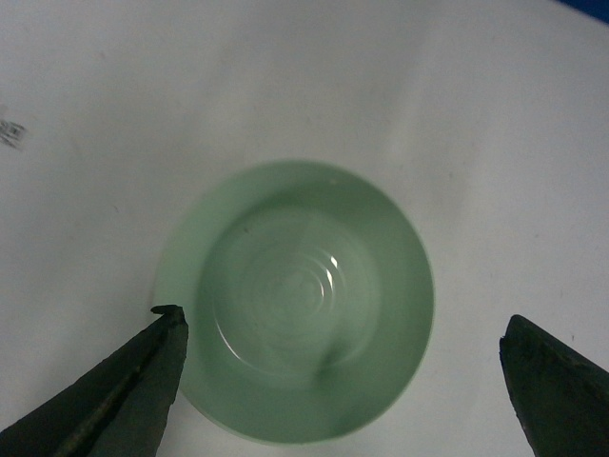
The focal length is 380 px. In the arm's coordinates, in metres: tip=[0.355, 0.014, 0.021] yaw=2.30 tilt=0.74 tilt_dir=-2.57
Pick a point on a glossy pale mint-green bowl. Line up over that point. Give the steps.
Glossy pale mint-green bowl: at (297, 271)
Where the gripper would land: (302, 319)
Error right in the picture ~ -0.004 m
Error up in the picture ~ 0.024 m
Picture right, in the arm's axes = (cos(yaw), sin(yaw)) = (cos(2.30), sin(2.30)) = (-0.666, 0.746)
Picture up, in the arm's axes = (-sin(yaw), cos(yaw)) = (-0.746, -0.666)
Move = error right * picture right + error up * picture up = -0.004 * (-0.666, 0.746) + 0.024 * (-0.746, -0.666) = (-0.015, -0.019) m
New position = tip + move = (0.355, 0.014) + (-0.015, -0.019) = (0.340, -0.005) m
Length of the move = sqrt((-0.015)**2 + (-0.019)**2) = 0.024 m
Lined up already (within 0.02 m)? 0.024 >= 0.02, so no
